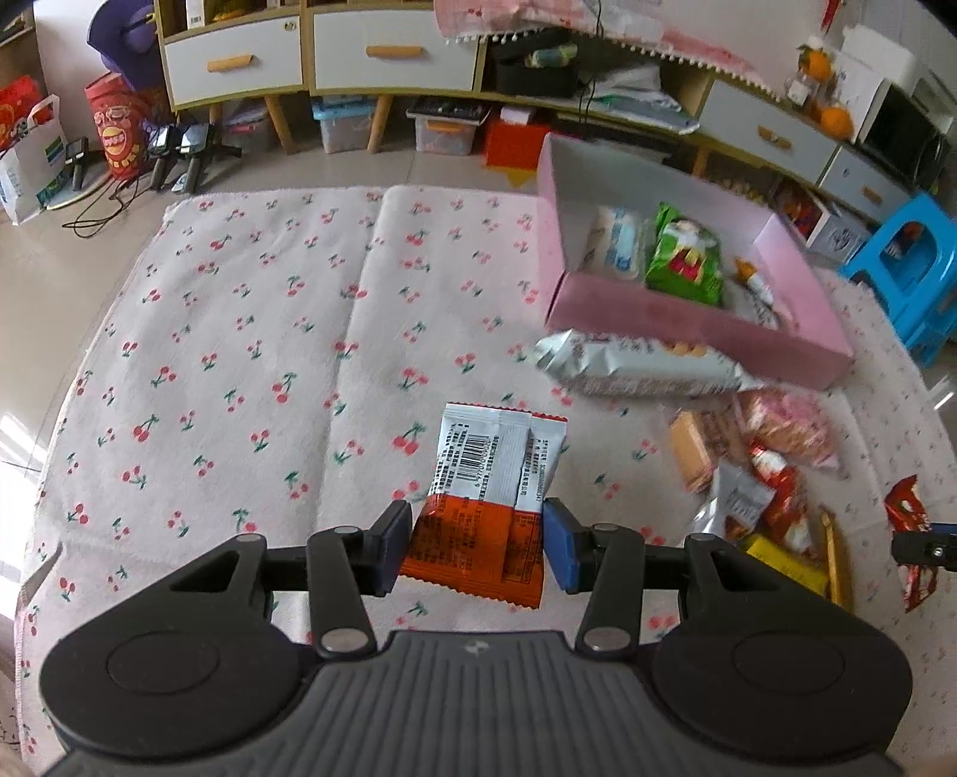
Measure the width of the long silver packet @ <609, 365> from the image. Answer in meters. Around 0.03 m
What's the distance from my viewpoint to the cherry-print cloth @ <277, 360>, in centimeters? Around 23 cm
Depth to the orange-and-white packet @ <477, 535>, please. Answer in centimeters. Around 14 cm
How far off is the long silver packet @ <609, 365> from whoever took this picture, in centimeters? Around 22 cm
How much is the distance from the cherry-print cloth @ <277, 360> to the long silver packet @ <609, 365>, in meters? Around 0.18 m
